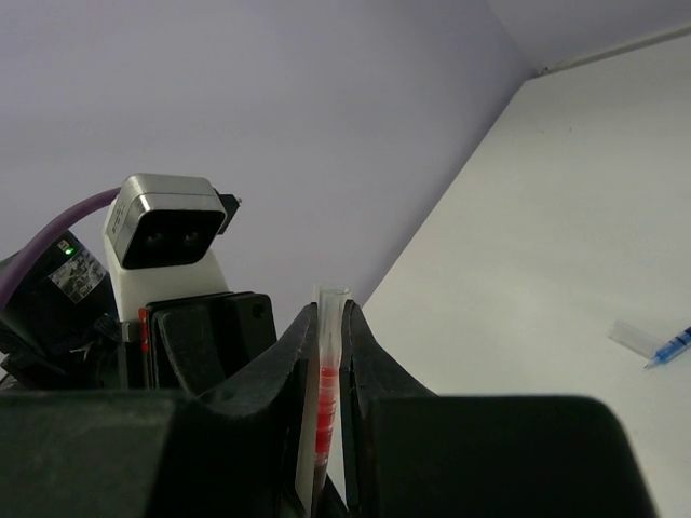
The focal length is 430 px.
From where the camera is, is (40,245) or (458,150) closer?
(40,245)

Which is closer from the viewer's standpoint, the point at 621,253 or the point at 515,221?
the point at 621,253

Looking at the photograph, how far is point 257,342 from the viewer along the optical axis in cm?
21.2

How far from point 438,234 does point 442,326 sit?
7.04 inches

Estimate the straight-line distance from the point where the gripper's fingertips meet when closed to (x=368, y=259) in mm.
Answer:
568

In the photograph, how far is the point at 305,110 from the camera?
2.079 feet

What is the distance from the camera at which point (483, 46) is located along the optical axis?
716 mm

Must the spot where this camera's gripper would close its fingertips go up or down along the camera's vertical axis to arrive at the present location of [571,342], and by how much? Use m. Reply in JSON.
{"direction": "down", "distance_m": 0.052}

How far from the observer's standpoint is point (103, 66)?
528 mm

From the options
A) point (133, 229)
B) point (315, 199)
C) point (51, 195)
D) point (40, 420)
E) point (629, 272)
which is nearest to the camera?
point (40, 420)

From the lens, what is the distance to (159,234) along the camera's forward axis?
0.190 m

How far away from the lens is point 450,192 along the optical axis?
69.9cm

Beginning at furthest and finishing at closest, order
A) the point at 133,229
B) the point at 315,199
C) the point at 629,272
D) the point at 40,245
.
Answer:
the point at 315,199 → the point at 629,272 → the point at 40,245 → the point at 133,229

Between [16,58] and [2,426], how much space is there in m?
0.633

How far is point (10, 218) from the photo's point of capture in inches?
20.38

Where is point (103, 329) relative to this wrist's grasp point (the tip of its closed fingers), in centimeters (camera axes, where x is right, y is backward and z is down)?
(-13.3, -8.9, 1.9)

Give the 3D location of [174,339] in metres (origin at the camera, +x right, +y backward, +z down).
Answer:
(-0.075, -0.184, 0.033)

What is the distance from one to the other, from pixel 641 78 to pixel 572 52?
0.202 metres

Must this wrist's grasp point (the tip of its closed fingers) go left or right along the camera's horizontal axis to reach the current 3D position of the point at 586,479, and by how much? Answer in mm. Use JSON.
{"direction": "right", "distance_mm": 22}

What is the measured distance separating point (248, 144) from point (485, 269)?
1.217 ft

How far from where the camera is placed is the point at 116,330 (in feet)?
0.788

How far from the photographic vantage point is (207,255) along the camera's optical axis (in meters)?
0.224

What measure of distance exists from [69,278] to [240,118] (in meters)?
0.429

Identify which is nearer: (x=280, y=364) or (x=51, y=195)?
(x=280, y=364)

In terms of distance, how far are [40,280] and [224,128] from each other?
424mm

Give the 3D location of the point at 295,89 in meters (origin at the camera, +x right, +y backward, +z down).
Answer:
(-0.077, -0.624, -0.254)

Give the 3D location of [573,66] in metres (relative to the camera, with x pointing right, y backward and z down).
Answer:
(0.360, -0.672, -0.312)
